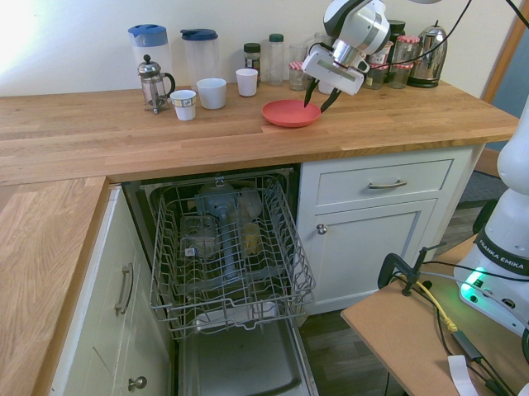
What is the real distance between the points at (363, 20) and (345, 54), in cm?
13.4
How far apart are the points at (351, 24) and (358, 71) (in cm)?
20.0
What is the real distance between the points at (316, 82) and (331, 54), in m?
0.091
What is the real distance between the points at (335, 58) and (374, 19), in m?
0.171
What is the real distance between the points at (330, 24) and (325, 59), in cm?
15.1
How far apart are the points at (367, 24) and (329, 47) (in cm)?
16.1
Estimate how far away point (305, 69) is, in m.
0.984
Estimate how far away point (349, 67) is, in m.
0.992
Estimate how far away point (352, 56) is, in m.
0.949
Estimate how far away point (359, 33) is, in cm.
82.8
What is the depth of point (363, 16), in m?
0.811
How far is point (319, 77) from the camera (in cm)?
100.2
